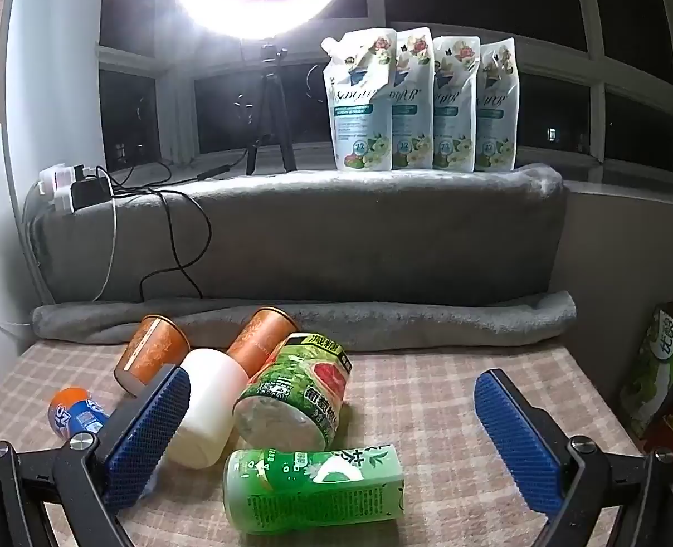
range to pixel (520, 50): 87.2 centimeters.
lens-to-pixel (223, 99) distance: 103.6 centimeters.
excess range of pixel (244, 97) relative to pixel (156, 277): 60.6 centimeters.
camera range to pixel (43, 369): 34.5 centimeters.
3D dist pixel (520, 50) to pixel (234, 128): 104.7 centimeters.
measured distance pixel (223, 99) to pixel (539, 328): 114.3 centimeters.
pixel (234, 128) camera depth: 108.6 centimeters.
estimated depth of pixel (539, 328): 35.4 centimeters.
